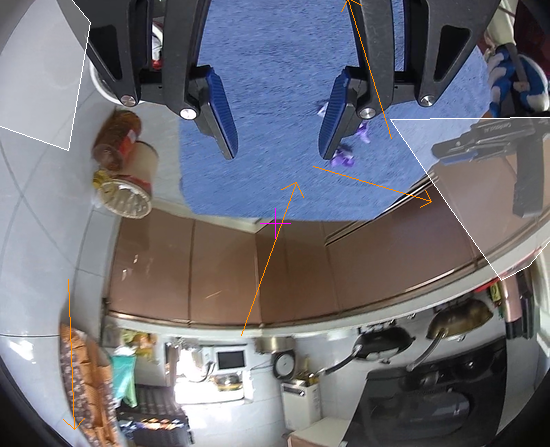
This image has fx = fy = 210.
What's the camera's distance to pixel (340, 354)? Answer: Pixel (340, 354) sits about 122.1 cm away.
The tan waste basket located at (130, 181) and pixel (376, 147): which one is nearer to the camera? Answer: Pixel (376, 147) is nearer.
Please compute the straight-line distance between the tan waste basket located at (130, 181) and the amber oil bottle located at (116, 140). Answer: approx 17.6 cm
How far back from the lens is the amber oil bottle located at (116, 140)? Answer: Its depth is about 59.2 cm.
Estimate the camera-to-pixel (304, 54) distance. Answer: It's about 23.3 cm away.
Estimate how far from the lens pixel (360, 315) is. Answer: 67.6 cm from the camera.
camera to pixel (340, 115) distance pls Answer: Looks like 7.7 cm.
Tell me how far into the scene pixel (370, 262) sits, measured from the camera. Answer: I'd estimate 72.4 cm.
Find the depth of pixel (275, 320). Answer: Its depth is about 107.1 cm.
